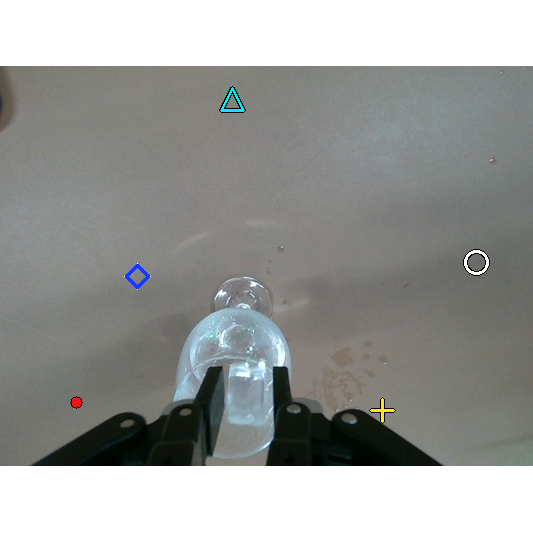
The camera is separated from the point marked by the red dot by 0.381 meters.
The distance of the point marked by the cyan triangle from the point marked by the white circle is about 0.328 meters.
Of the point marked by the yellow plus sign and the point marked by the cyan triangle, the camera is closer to the point marked by the cyan triangle.
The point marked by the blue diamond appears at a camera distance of 0.358 meters.
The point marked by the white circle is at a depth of 0.371 meters.
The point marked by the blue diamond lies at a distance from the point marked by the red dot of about 0.174 meters.
